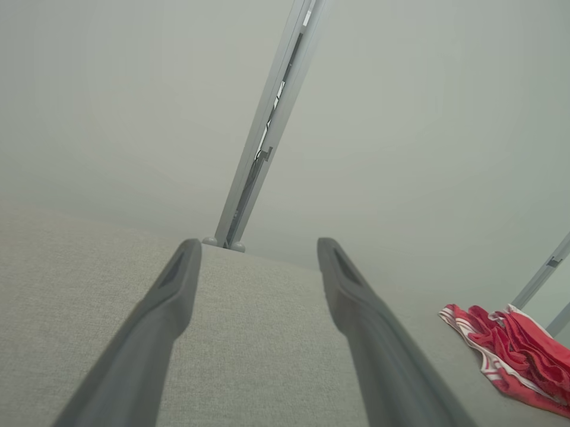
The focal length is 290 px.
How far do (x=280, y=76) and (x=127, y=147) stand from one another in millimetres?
338

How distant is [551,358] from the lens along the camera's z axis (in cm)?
39.4

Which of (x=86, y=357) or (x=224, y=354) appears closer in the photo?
(x=86, y=357)

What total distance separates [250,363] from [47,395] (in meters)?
0.143

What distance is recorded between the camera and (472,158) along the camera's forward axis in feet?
2.417

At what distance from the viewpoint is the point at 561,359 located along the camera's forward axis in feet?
1.278

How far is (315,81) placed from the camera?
597 millimetres

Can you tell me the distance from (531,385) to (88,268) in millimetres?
547

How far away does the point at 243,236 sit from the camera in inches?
28.15

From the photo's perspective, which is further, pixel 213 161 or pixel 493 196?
pixel 493 196

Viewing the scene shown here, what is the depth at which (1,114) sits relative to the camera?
0.478 m

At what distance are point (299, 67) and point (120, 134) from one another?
0.380 m

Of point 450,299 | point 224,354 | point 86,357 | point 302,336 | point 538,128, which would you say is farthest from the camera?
point 450,299

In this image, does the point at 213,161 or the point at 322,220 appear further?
the point at 322,220

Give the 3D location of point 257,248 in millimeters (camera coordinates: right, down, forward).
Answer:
(-72, 90, 735)

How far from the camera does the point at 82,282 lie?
0.836 feet

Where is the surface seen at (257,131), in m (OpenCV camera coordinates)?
(-0.058, -0.172, 0.607)

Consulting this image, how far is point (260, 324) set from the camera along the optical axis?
29.7 cm

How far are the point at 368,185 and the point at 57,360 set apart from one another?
0.661m

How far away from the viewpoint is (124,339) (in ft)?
0.204

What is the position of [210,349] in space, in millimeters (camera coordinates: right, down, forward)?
(-63, 115, 244)

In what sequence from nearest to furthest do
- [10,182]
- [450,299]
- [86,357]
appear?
[86,357], [10,182], [450,299]

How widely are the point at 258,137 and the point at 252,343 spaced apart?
0.446 m
